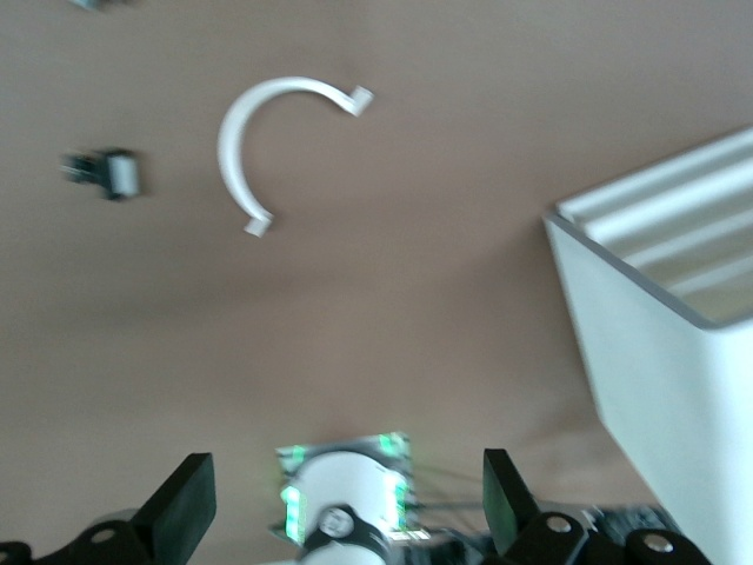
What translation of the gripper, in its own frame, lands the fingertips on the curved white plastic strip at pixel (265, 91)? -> left 0.108 m / up 0.237 m / forward 0.324 m
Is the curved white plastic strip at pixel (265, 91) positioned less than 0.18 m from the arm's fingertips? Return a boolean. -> false
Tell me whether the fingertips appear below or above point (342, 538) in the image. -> above
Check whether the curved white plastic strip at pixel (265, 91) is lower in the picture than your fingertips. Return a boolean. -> false
